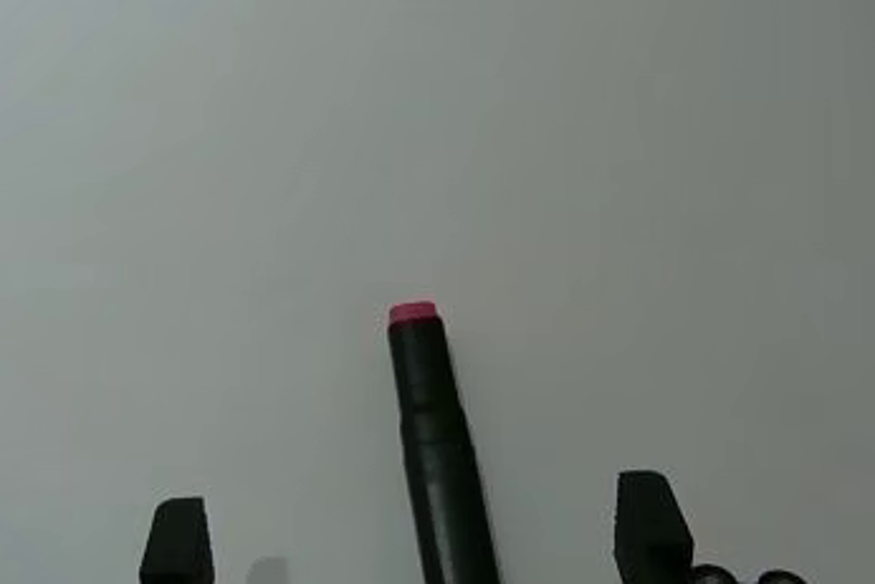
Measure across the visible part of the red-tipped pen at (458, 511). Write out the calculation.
Actual size ≈ 1.6 cm
Opposite edges: (416, 519), (486, 506)
Size in the image = sqrt((486 - 416)^2 + (519 - 506)^2) = 71 px
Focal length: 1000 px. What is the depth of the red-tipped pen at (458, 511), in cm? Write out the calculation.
Distance from the camera = focal length * actual size / size in the image = 1000 * 1.6 / 71 = 22.5 cm
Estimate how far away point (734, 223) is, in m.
0.29
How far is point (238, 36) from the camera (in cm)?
33.0
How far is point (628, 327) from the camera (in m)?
0.27
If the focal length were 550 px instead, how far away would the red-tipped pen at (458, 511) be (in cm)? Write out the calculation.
Distance from the camera = focal length * actual size / size in the image = 550 * 1.6 / 71 = 12.4 cm
